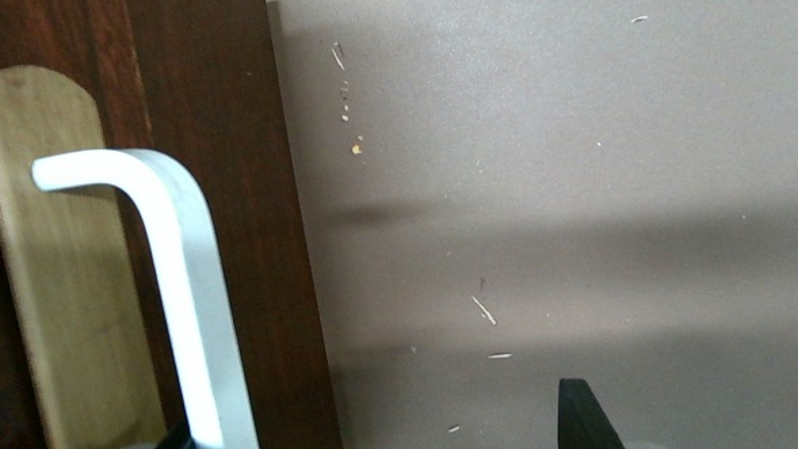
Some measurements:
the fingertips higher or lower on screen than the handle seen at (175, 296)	Lower.
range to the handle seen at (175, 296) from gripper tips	0.080 m.
